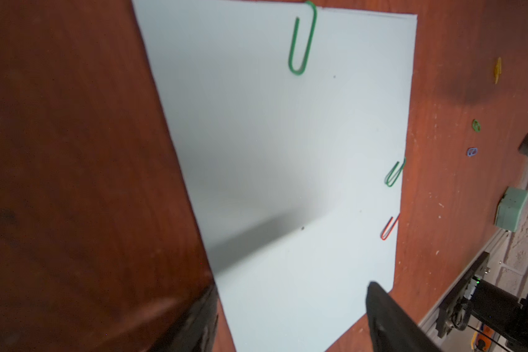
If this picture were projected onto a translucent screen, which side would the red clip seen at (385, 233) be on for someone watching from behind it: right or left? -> left
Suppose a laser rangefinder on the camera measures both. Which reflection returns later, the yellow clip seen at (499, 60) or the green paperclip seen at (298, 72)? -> the yellow clip
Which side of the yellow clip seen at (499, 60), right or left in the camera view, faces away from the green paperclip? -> right
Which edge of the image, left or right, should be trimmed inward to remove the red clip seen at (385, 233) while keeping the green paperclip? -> right
